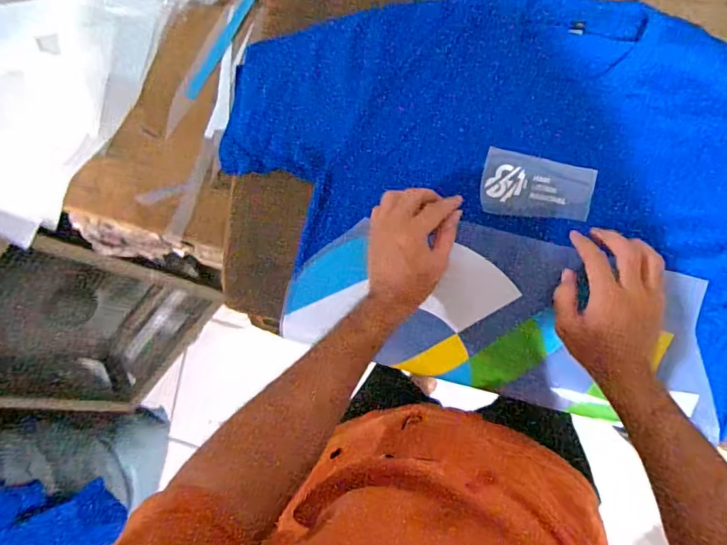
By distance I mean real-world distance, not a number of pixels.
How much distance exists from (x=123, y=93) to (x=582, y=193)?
1.941 ft

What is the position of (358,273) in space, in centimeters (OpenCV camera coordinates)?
(-0.5, 0.1, 59.1)

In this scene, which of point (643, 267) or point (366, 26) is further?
point (366, 26)

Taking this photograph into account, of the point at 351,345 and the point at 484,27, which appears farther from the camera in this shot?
the point at 484,27

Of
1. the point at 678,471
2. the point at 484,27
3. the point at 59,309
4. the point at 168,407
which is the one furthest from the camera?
the point at 168,407

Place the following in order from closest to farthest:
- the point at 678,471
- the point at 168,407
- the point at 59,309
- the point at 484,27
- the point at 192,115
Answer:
the point at 678,471 → the point at 484,27 → the point at 192,115 → the point at 59,309 → the point at 168,407

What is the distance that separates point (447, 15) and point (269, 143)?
0.838ft

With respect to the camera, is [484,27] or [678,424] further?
[484,27]

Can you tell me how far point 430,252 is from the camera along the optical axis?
0.490 metres

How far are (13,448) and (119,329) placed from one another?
38.3 centimetres

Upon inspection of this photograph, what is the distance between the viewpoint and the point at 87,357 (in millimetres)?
1421

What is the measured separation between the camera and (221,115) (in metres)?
0.644

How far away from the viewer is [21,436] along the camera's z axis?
4.395ft

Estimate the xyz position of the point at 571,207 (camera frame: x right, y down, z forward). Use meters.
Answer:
(0.233, -0.073, 0.531)

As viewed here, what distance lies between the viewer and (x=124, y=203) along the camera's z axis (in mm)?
666

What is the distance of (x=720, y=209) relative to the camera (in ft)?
1.666

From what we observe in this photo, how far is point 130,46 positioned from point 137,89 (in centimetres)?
5.4

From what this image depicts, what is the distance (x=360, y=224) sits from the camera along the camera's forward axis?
0.583m

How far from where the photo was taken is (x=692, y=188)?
51.5 cm

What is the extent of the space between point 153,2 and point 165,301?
1.015 m

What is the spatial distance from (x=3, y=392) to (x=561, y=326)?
1373 mm

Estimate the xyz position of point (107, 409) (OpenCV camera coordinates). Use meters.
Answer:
(-0.733, 0.393, 1.422)

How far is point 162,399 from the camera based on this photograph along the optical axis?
1.485 m
